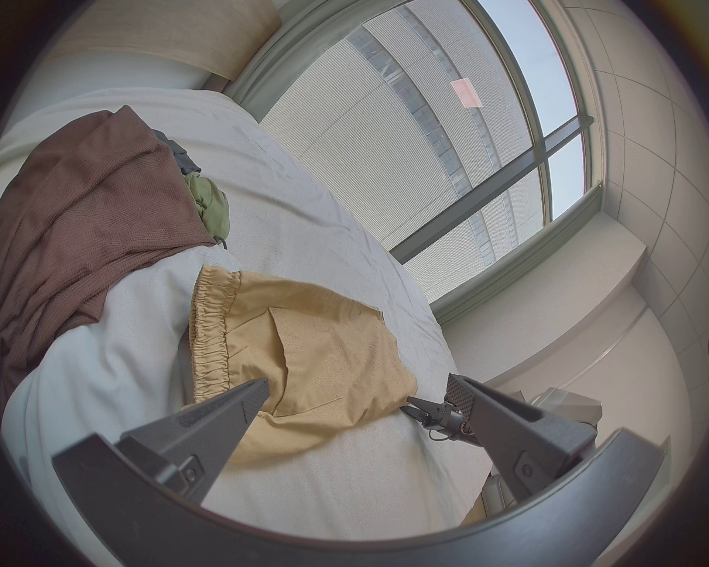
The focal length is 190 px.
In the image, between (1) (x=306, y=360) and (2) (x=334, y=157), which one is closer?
(1) (x=306, y=360)

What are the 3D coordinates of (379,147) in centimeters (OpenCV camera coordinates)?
(16.2, -84.6, 102.3)

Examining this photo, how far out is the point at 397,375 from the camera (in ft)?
1.207

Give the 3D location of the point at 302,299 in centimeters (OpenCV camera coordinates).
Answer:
(-6.2, 1.9, 23.2)

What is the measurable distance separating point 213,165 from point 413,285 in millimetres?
1364

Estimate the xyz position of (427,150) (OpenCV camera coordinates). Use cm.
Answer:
(49.4, -89.1, 106.5)

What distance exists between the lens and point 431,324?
1.128 meters

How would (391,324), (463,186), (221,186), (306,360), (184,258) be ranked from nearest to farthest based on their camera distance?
(184,258), (306,360), (221,186), (391,324), (463,186)

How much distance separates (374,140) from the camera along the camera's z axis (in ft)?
3.258

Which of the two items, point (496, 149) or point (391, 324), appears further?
point (496, 149)

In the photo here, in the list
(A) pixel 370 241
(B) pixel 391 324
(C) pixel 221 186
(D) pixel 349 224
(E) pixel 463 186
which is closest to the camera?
(C) pixel 221 186

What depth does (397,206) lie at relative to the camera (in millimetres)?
1316

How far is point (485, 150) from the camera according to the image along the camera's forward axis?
106.7 centimetres

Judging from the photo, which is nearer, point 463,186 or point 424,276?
point 463,186

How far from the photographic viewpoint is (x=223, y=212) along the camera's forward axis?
9.21 inches

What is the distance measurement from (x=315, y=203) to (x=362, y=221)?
69.3 cm

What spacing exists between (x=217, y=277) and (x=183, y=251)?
3.32 inches

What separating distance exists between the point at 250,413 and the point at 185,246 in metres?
0.185

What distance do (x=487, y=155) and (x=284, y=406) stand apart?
1812 mm

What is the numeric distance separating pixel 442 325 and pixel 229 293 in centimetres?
222.3

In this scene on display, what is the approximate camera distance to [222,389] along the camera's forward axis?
0.375 feet

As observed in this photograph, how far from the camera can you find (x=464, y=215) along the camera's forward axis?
1299 mm

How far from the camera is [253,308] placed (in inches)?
6.49
